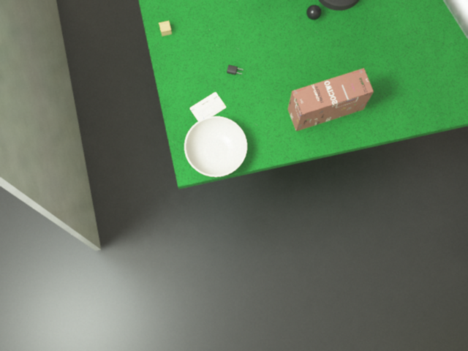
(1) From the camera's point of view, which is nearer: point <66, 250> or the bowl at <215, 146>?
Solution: The bowl at <215, 146>.
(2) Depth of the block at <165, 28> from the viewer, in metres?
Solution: About 1.93 metres.
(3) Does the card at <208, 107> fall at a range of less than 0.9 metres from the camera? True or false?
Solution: False.
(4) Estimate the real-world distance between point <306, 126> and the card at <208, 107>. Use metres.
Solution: About 0.28 metres.
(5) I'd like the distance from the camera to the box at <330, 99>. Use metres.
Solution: About 1.76 metres.
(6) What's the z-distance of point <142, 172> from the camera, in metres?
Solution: About 2.52 metres.
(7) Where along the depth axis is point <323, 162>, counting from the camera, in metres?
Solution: About 2.53 metres.
